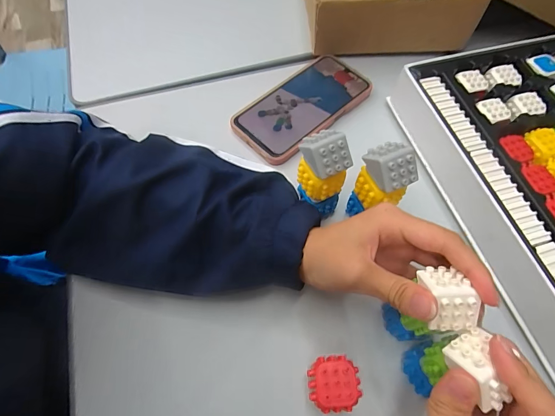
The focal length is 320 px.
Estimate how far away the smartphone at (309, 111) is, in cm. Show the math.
Opposite edges: (248, 146), (350, 68)
True size across the view ≈ 15.2 cm
Size in the image = √((350 - 248)² + (146 - 68)²) = 128 px
Depth = focal length × true size / size in the image = 320 × 15.2 / 128 = 38.0 cm
